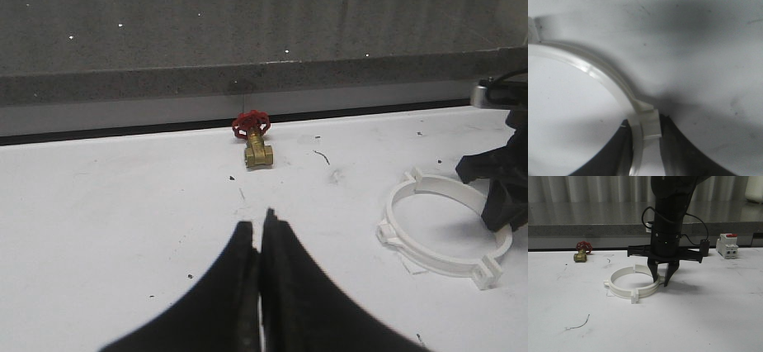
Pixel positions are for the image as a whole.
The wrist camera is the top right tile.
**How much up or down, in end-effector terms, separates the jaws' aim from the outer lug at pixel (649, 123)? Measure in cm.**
Up by 0.8 cm

